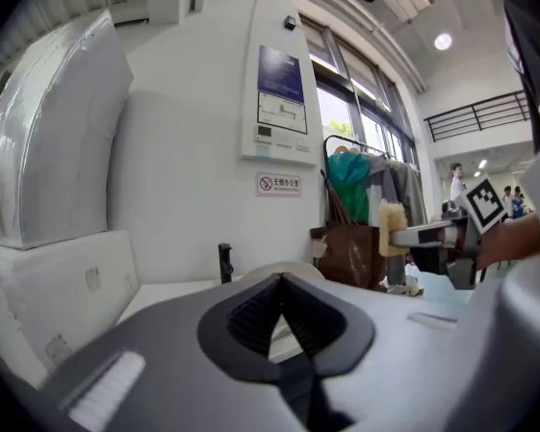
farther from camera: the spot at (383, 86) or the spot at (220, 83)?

The spot at (383, 86)

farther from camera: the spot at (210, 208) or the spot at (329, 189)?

The spot at (329, 189)

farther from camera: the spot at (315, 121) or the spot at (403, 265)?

The spot at (315, 121)

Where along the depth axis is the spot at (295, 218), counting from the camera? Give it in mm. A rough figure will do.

Around 761 millimeters

